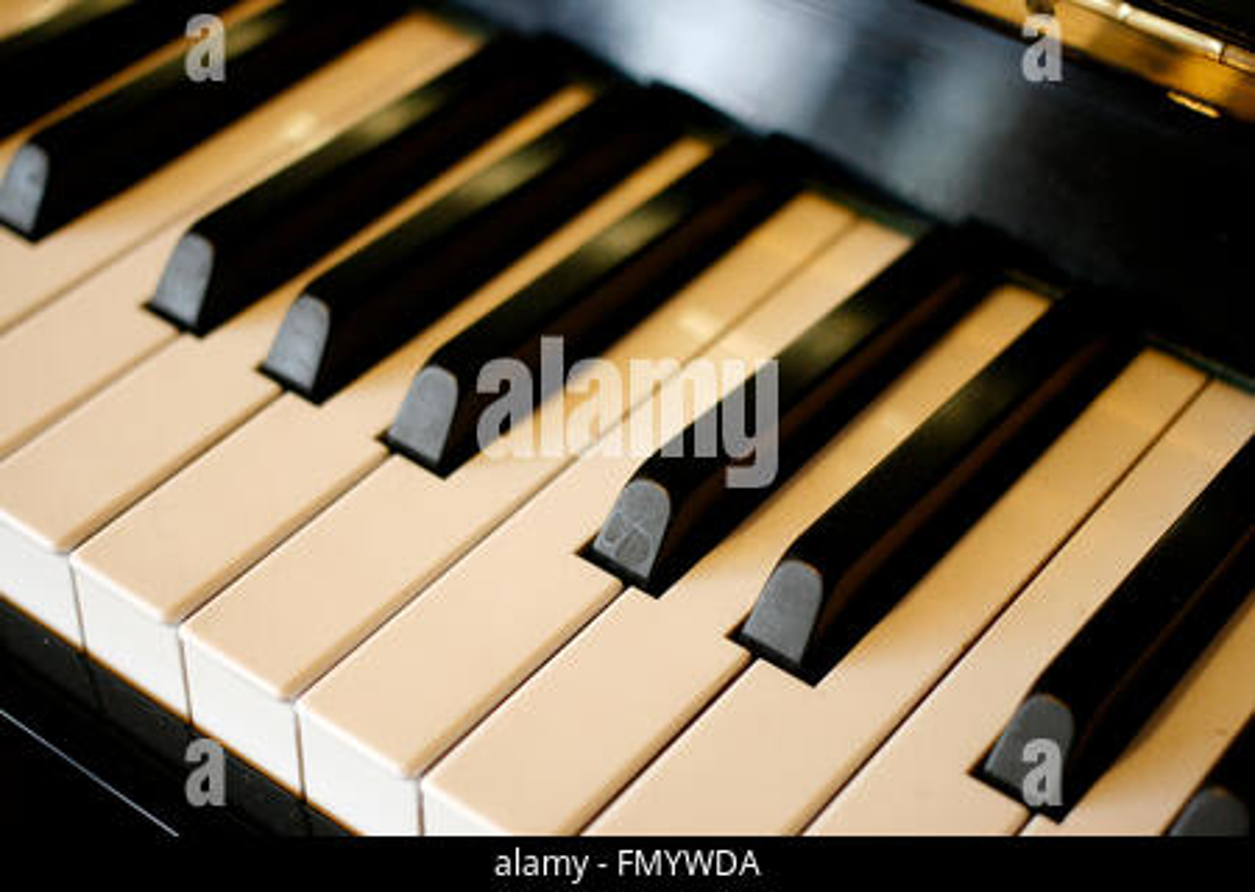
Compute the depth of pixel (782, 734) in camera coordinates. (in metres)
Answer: Close to 0.388 m.
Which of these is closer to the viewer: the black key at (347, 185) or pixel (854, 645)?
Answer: Pixel (854, 645) is the nearer one.
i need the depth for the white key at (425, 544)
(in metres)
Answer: It's about 0.412 m away.
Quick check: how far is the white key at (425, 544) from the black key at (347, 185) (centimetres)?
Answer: It comes to 8.2 cm.
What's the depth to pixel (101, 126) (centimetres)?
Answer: I'd say 47.3 cm.
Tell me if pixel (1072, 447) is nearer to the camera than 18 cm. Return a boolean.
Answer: false
